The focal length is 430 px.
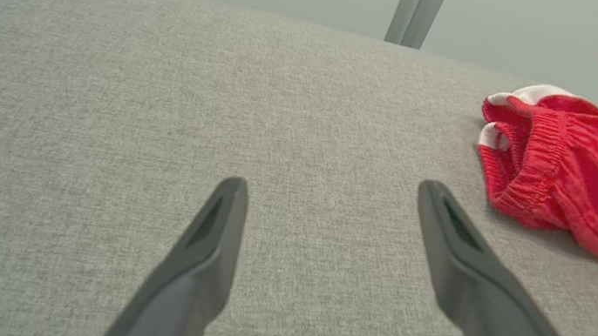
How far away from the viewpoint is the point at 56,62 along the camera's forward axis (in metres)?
0.246

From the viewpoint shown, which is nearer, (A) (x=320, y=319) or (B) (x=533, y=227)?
(A) (x=320, y=319)

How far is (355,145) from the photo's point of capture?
0.841 feet

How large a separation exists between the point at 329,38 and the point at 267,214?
22.9cm

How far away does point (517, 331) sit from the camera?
0.213 ft

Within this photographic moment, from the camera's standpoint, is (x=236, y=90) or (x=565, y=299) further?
(x=236, y=90)

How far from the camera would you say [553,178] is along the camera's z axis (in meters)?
0.218

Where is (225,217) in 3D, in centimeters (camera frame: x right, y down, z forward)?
(-1.6, 1.1, 9.2)

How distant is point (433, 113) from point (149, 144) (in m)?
0.200

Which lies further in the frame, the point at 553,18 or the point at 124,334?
the point at 553,18

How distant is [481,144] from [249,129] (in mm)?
154

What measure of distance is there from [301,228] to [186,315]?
128 mm

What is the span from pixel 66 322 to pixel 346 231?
121 mm

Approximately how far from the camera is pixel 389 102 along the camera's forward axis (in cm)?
30.6

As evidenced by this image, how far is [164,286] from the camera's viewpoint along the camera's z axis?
76mm

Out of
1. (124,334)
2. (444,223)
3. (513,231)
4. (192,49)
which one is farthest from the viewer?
(192,49)

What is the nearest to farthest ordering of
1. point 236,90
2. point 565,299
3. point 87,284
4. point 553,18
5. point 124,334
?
1. point 124,334
2. point 87,284
3. point 565,299
4. point 236,90
5. point 553,18

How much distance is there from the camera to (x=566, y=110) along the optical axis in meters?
0.241

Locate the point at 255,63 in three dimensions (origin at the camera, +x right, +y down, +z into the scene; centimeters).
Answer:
(-3.0, -7.5, 30.1)

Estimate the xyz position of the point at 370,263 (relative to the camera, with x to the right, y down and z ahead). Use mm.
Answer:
(34, 44, 195)

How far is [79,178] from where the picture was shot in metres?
0.190

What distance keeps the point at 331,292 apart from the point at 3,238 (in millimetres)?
131

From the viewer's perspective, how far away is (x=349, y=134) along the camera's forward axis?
0.863ft
